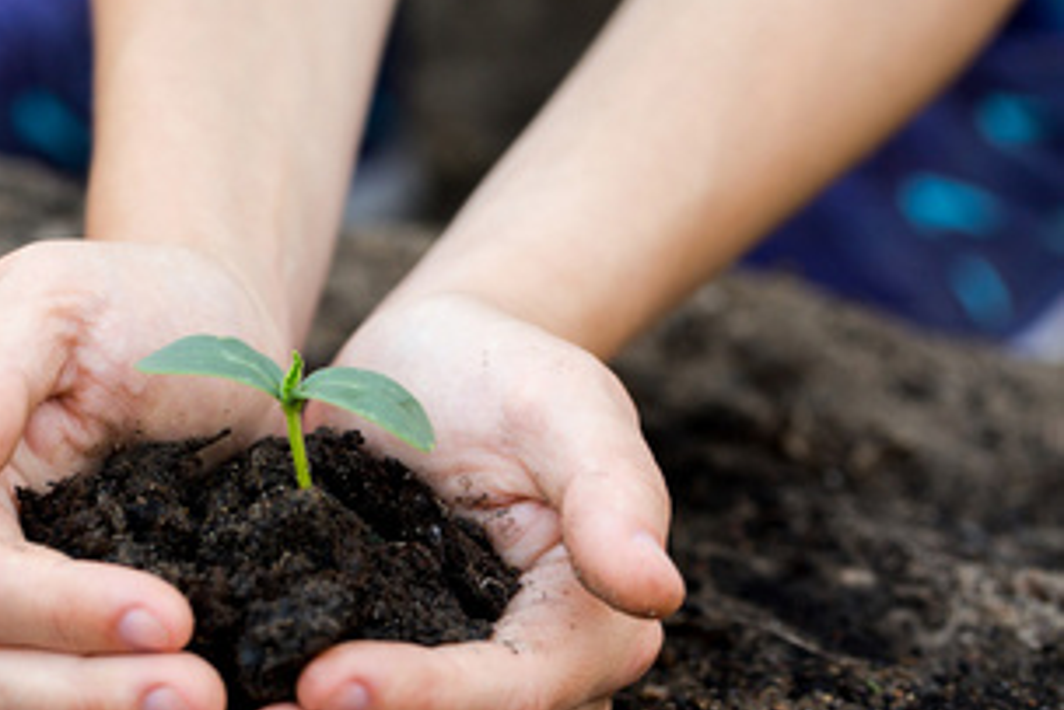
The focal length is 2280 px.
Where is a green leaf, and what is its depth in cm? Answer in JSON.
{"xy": [218, 361], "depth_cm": 39.9}
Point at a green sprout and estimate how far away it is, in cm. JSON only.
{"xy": [299, 389], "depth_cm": 40.6}
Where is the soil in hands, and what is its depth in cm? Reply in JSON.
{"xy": [281, 554], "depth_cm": 40.9}
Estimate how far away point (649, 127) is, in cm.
51.1
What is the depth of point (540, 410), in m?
0.417
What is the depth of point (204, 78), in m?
0.514
